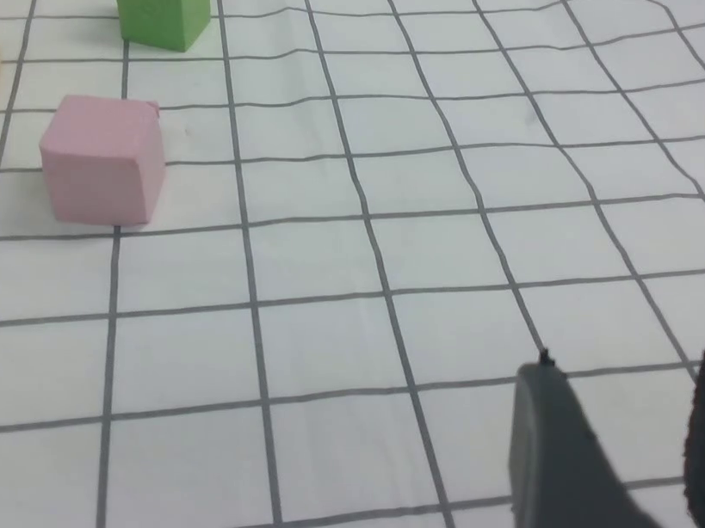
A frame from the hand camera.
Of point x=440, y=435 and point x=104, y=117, point x=104, y=117 is higher.
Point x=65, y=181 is 0.021 metres above the table.
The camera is 0.207 metres above the table.
